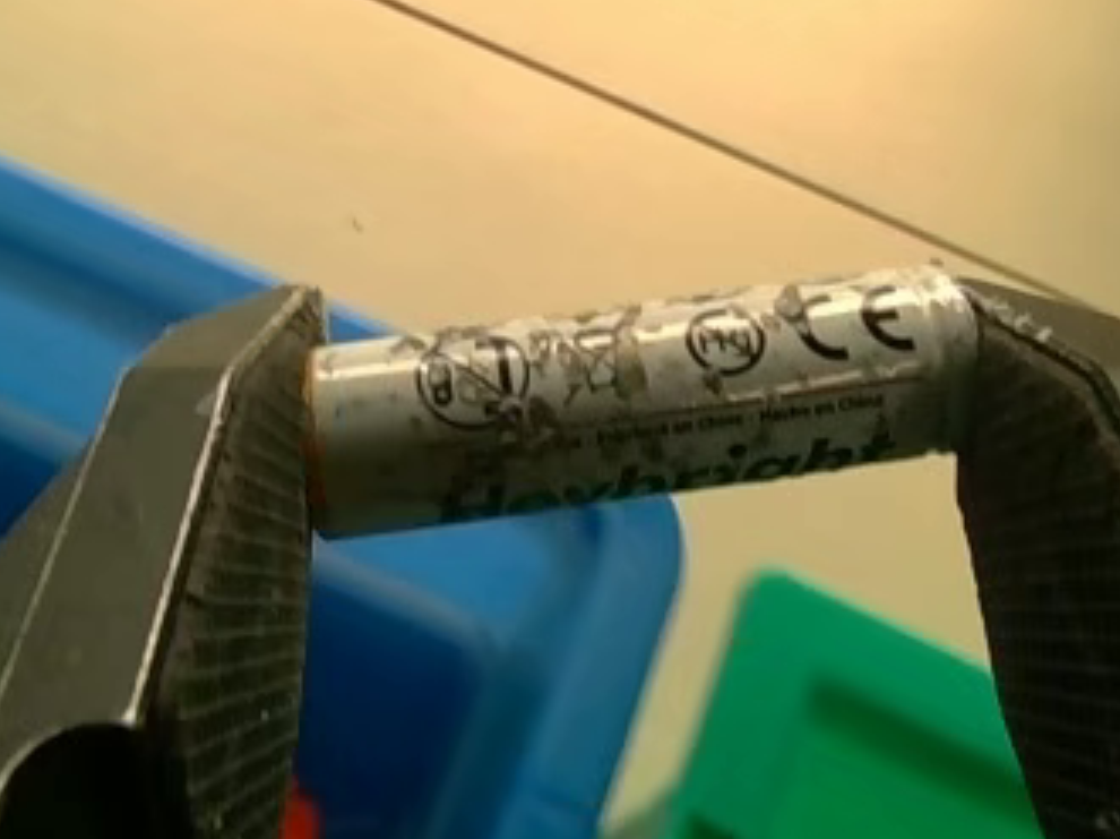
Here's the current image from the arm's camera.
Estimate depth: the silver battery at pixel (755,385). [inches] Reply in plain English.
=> From the lens, the silver battery at pixel (755,385) is about 3.7 inches away.
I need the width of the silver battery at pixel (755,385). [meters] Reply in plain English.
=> A gripper closing on the silver battery at pixel (755,385) needs an opening of about 0.013 meters.
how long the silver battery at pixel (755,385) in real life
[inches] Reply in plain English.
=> The actual length of the silver battery at pixel (755,385) is close to 1.8 inches.
